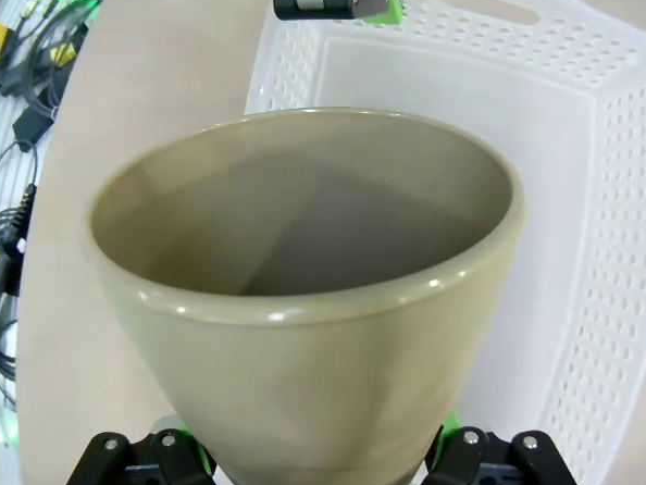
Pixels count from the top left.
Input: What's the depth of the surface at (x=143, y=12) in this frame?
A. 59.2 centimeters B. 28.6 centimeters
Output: B.
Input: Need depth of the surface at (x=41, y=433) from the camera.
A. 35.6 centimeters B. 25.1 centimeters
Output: B.
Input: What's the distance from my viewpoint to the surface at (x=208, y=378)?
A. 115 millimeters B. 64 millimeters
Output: B.
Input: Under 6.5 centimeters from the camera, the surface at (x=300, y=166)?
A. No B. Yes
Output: A.
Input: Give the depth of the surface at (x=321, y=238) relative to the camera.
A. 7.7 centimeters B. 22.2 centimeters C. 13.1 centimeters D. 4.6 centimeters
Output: C.
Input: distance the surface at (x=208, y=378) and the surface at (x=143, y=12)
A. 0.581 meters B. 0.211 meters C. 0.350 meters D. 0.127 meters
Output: C.
